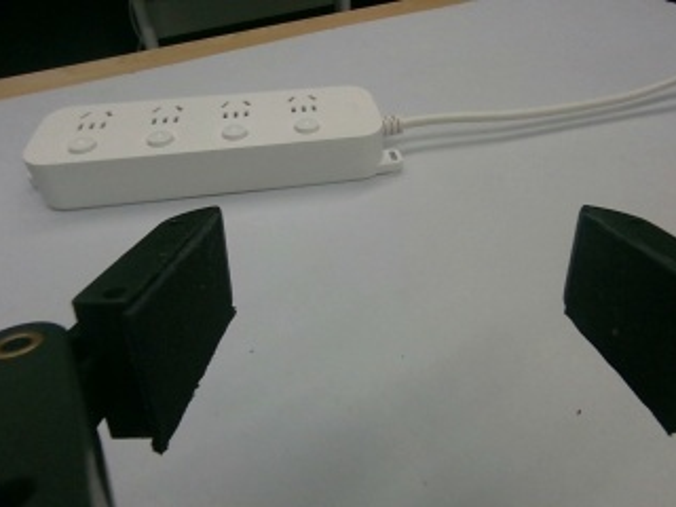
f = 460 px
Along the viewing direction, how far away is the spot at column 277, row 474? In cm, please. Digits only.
16.1
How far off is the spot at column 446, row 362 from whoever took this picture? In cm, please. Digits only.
19.0
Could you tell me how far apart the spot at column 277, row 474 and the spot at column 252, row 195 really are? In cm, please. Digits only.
16.6
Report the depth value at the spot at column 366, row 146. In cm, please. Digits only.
27.1
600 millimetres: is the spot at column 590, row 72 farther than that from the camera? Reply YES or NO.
NO
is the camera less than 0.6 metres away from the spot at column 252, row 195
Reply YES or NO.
YES
